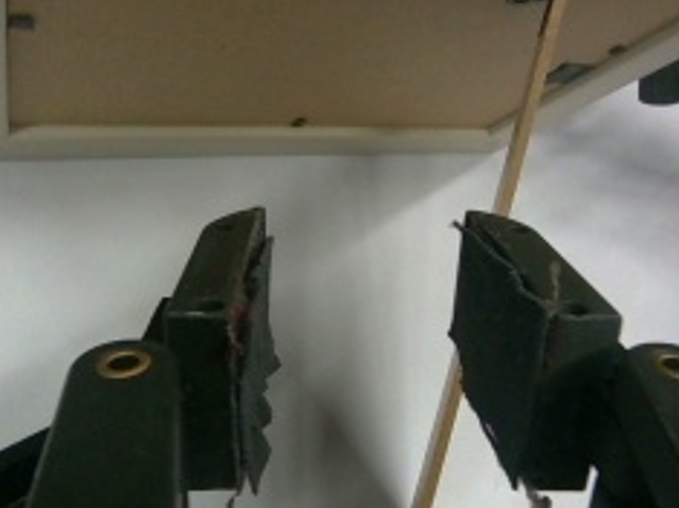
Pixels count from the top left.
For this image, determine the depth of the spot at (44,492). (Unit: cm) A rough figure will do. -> Approx. 5 centimetres
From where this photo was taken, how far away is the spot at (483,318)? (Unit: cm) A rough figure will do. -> Approx. 9 centimetres
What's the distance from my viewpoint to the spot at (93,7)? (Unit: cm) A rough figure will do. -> Approx. 15 centimetres
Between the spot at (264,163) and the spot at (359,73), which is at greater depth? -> The spot at (264,163)
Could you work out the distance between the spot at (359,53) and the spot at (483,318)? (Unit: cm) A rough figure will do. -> Approx. 13 centimetres
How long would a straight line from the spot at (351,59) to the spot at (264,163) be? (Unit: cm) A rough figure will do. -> Approx. 8 centimetres
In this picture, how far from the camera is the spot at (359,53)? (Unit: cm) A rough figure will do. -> Approx. 20 centimetres
